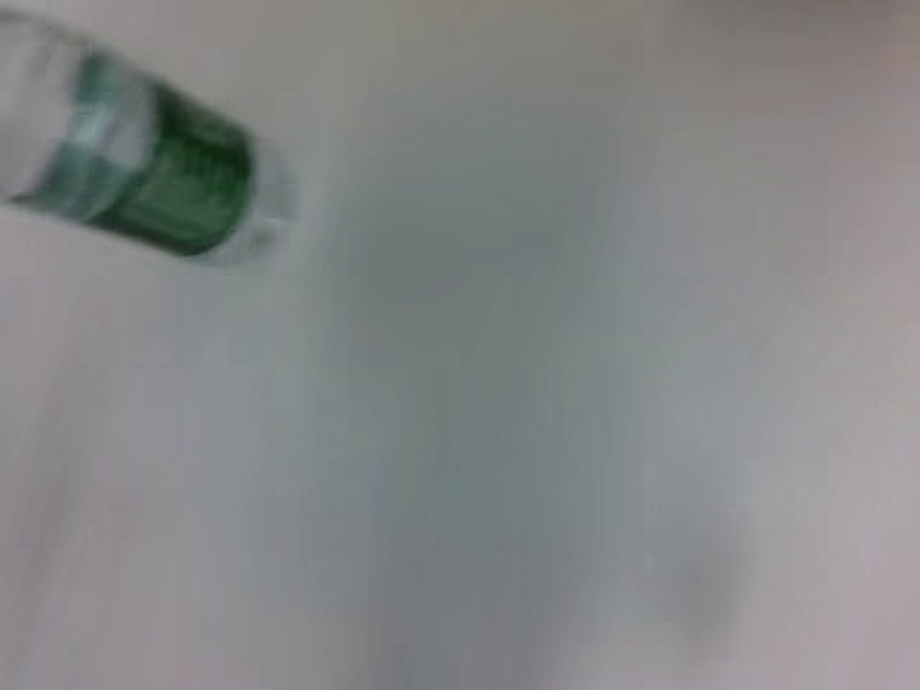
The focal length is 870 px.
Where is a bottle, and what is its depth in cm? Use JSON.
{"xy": [107, 150], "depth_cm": 28.2}
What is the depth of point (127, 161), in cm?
28.8
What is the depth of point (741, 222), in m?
0.290
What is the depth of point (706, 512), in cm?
27.7
